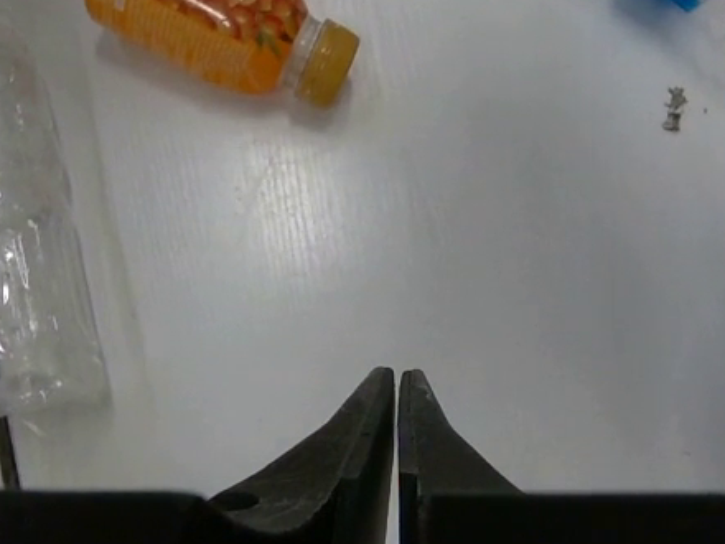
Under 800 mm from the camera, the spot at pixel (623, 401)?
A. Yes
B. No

A

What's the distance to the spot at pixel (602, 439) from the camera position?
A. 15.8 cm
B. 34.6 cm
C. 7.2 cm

B

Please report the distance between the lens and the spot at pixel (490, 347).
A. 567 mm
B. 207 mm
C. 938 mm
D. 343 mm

D

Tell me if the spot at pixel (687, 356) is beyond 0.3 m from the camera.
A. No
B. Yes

B

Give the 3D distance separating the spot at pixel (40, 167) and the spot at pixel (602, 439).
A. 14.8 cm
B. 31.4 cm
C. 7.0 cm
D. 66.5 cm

B

